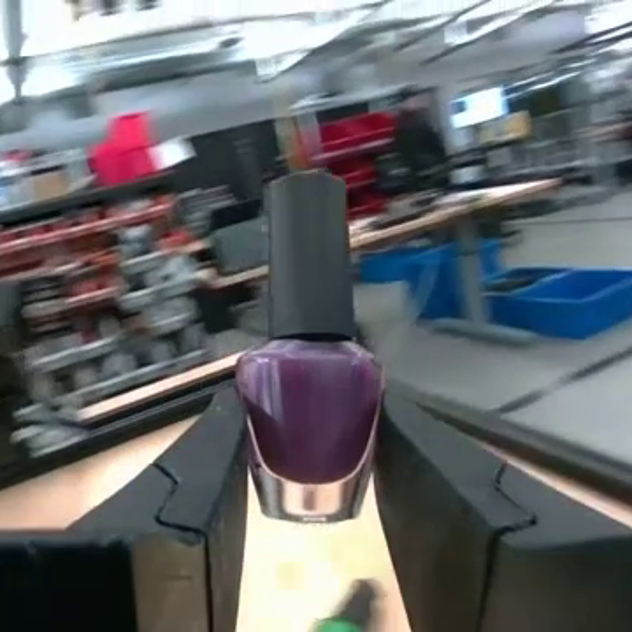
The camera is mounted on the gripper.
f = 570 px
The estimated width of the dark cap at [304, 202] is 14 millimetres.
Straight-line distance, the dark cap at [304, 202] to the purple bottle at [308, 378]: 31 millimetres.
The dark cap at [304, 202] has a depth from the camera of 100 millimetres.
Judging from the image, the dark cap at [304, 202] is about 30 millimetres long.
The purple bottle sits 93 millimetres from the camera.
